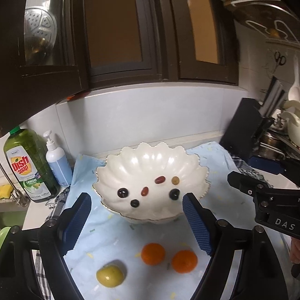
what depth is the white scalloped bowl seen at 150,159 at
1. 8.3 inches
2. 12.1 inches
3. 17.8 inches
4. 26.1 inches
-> 3. 17.8 inches
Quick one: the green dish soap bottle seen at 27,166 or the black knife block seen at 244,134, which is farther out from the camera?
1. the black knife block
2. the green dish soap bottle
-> 1. the black knife block
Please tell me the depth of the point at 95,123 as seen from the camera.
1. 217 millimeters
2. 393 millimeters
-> 2. 393 millimeters
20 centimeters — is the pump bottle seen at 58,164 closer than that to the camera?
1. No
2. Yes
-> 1. No
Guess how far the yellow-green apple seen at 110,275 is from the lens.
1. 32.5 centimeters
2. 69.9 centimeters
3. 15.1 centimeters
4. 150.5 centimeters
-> 3. 15.1 centimeters
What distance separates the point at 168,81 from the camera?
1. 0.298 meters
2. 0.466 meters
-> 2. 0.466 meters
